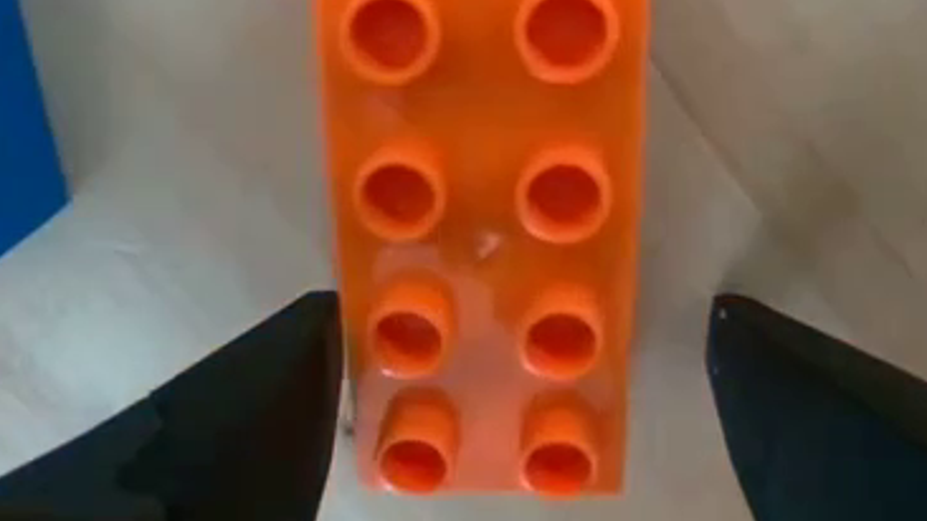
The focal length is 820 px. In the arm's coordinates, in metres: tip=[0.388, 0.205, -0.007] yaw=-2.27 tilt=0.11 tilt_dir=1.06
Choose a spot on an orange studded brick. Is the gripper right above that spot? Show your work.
Orange studded brick: pixel (477, 213)
Where the gripper would land: (534, 320)
Offset right in the image ≈ -0.007 m
Offset up in the image ≈ 0.022 m
Image right, in the arm's axes = (cos(yaw), sin(yaw)) = (cos(-2.27), sin(-2.27)) = (-0.644, -0.765)
Image up, in the arm's axes = (-sin(yaw), cos(yaw)) = (0.765, -0.644)
Move = offset right * image right + offset up * image up = -0.007 * (-0.644, -0.765) + 0.022 * (0.765, -0.644) = (0.021, -0.009) m
New position = tip + move = (0.388, 0.205) + (0.021, -0.009) = (0.409, 0.196) m
Length of the move = sqrt(0.021^2 + (-0.009)^2) = 0.023 m
Lined up (within 0.02 m)? 0.023 >= 0.02, so no
